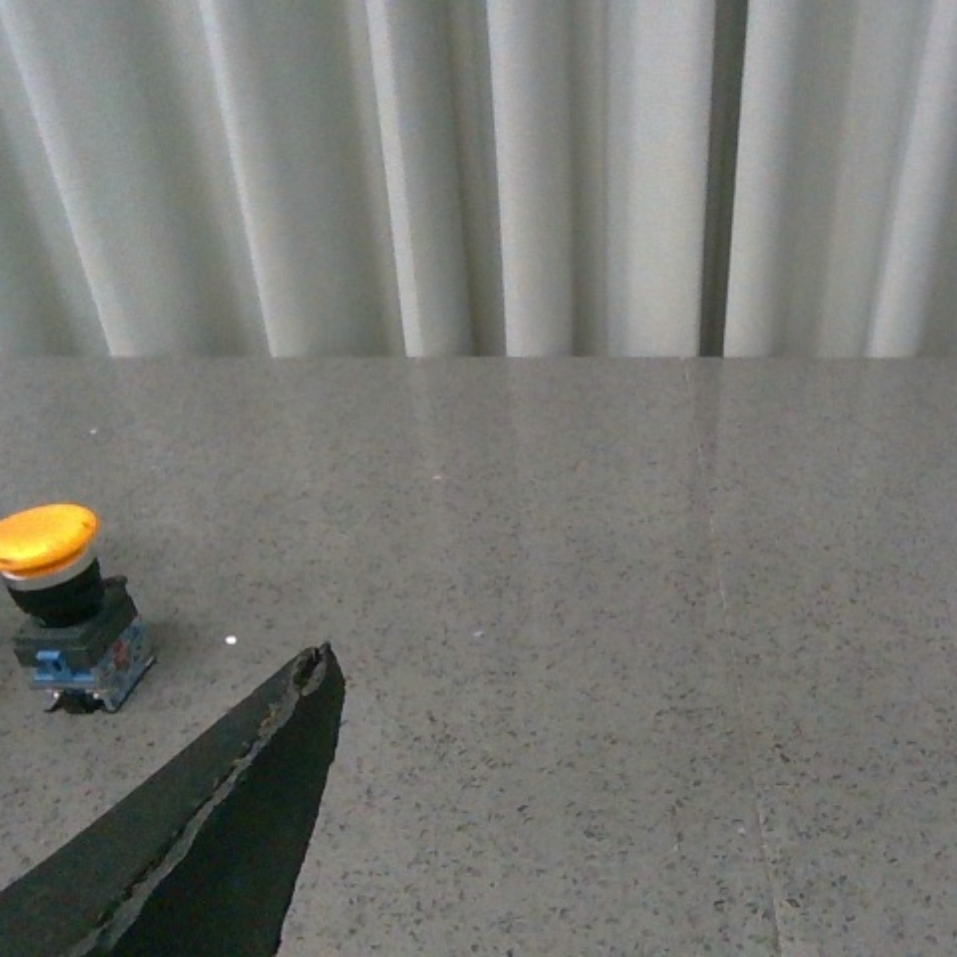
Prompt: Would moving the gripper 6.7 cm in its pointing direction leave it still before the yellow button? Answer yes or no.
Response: yes

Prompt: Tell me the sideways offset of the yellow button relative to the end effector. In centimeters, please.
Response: 19.9 to the left

